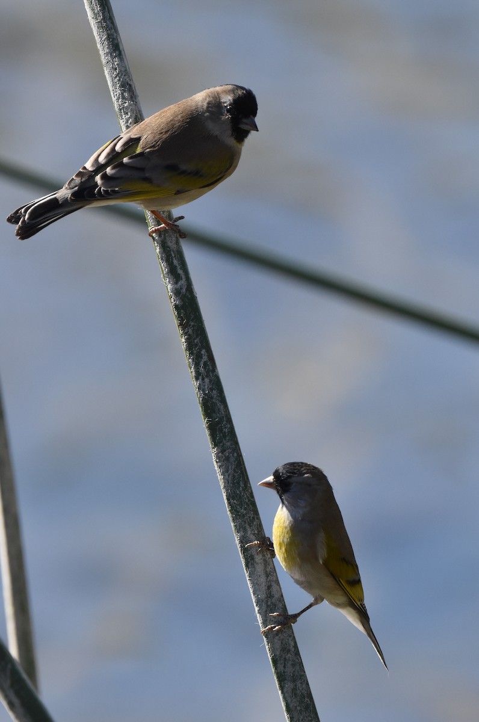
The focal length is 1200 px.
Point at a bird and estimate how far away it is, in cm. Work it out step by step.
Pixel: (156, 160)
Edges: (15, 231), (256, 112)
Span in pixels = sqrt((256 - 15)**2 + (231 - 112)**2) = 269 px
True span ~ 11.0 cm
Depth = focal length * true span / span in pixels = 1200 * 11.0 / 269 = 49.1 cm
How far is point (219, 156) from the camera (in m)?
0.52
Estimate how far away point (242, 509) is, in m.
0.33
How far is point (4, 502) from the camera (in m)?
0.36
